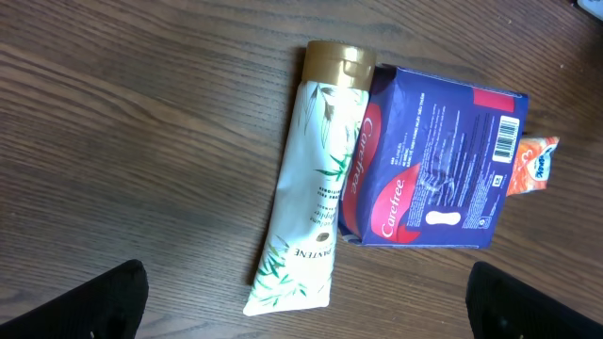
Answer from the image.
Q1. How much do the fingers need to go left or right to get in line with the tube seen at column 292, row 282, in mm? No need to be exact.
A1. Left 7 millimeters

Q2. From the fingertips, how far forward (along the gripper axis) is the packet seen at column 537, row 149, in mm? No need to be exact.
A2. 173 millimeters

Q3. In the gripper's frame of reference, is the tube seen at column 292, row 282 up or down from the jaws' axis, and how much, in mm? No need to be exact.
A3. Down 105 millimeters

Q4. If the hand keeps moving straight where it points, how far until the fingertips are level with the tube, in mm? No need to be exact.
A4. 99 millimeters

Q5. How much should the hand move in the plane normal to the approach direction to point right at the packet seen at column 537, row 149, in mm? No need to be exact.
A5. Right 203 millimeters, then down 26 millimeters

